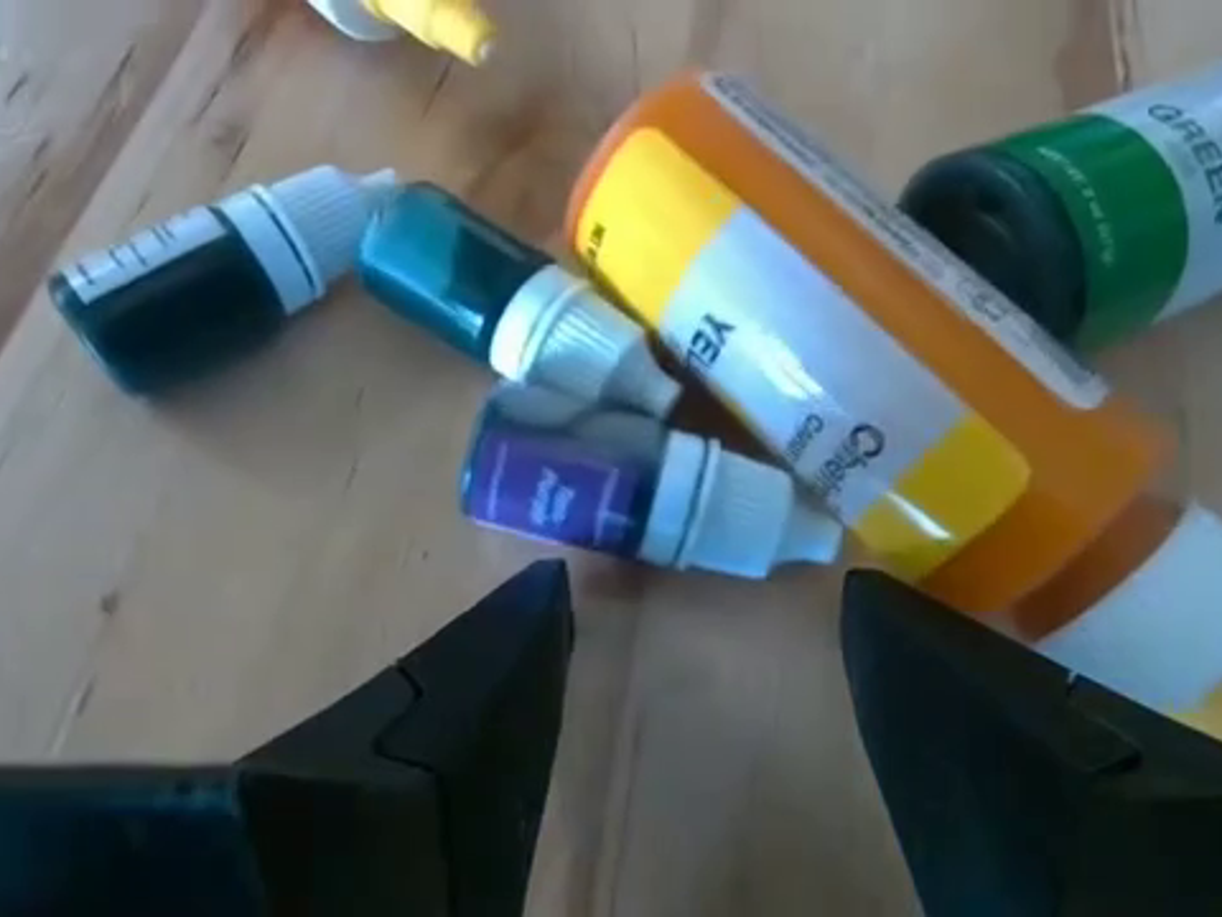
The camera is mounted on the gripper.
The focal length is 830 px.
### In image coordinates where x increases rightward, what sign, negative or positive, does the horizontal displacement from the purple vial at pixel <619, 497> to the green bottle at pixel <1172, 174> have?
positive

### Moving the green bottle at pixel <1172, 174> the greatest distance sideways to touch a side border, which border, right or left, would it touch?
left

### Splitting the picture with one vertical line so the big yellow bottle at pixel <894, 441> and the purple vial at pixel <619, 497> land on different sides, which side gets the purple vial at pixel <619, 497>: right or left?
left

